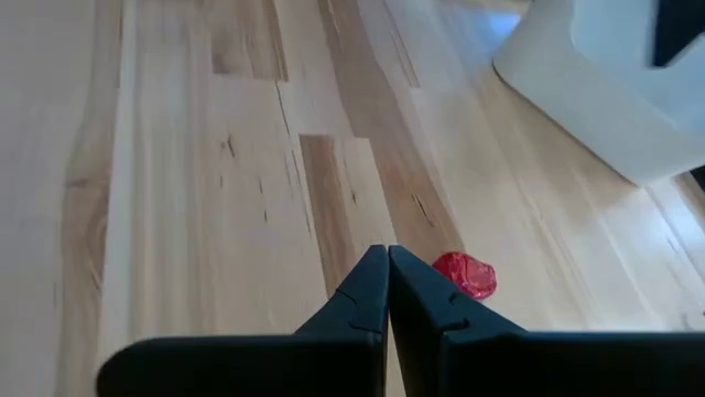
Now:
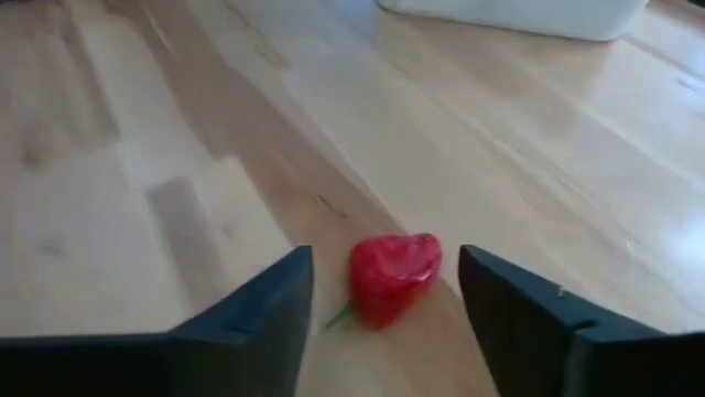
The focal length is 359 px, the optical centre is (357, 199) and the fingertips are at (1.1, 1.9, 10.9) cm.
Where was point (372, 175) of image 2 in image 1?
[456, 203]
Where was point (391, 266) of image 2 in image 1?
[468, 277]
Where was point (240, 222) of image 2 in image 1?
[363, 193]
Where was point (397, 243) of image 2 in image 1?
[474, 263]
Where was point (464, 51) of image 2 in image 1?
[541, 141]
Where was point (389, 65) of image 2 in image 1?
[487, 124]
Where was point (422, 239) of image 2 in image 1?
[487, 268]
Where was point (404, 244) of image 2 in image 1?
[476, 266]
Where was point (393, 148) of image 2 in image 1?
[474, 190]
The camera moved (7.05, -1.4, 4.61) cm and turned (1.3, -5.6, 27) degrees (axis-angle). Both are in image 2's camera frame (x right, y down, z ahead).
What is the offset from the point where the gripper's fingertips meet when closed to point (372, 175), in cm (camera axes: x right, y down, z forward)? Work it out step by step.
In image 1: (456, 203)
Lens distortion: small
Without the rotation = (456, 203) rotated by (-1.3, 5.6, -27) degrees = (486, 156)
Disparity in x = 486 - 372 = 114 px
Pixels from centre = 486 - 357 = 129 px
Depth = (focal length * move right - pixels from centre * move ahead) / disparity = (359 * 7.05 - 129 * 4.61) / 114 = (2530.95 - 594.69) / 114 = 1936.26 / 114 = 17.0 cm
Right of the camera = (x - centre x) * depth / focal length = (372 - 357) * 17.0 / 359 = 0.7 cm
Down from the camera = (y - centre y) * depth / focal length = (175 - 199) * 17.0 / 359 = -1.1 cm
From the fingertips = (right, down, depth) - fingertips = (0.7, -1.1, 17.0) - (1.1, 1.9, 10.9) = (-0.4, -3.0, 6.1) cm
Would closing now pinch that exact spot? no
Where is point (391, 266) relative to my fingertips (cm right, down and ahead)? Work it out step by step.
In image 1: (468, 277)
Lens distortion: small
Without the rotation = (468, 277) rotated by (-1.3, 5.6, -27) degrees = (534, 219)
Disparity in x = 534 - 391 = 143 px
Pixels from centre = 534 - 357 = 177 px
Depth = (focal length * move right - pixels from centre * move ahead) / disparity = (359 * 7.05 - 177 * 4.61) / 143 = (2530.95 - 815.97) / 143 = 1714.98 / 143 = 12.0 cm
Right of the camera = (x - centre x) * depth / focal length = (391 - 357) * 12.0 / 359 = 1.1 cm
Down from the camera = (y - centre y) * depth / focal length = (266 - 199) * 12.0 / 359 = 2.2 cm
From the fingertips = (right, down, depth) - fingertips = (1.1, 2.2, 12.0) - (1.1, 1.9, 10.9) = (0.0, 0.3, 1.1) cm
Would closing now pinch that exact spot? maybe
